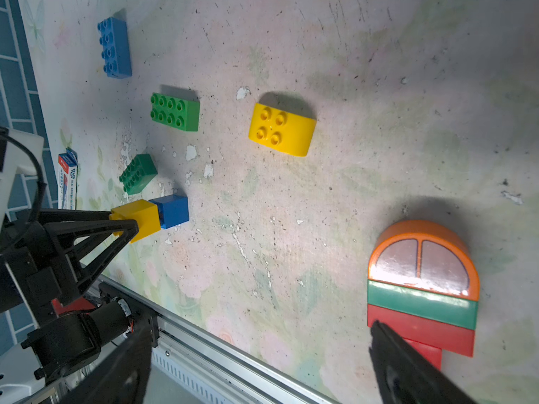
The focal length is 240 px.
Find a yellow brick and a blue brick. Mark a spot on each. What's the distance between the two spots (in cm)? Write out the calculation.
Yellow brick: at (281, 130), depth ≈ 21.1 cm
Blue brick: at (114, 41), depth ≈ 32.3 cm
Gap across the image ≈ 25.7 cm
Depth gap = 32.3 − 21.1 = 11.2 cm
Total distance = √(gap across the image² + depth gap²) = √(25.7² + 11.2²) = 28.0 cm
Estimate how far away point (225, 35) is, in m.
0.248
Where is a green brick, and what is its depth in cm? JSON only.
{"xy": [175, 112], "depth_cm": 28.2}
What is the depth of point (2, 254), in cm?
17.9
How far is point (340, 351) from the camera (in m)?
0.242
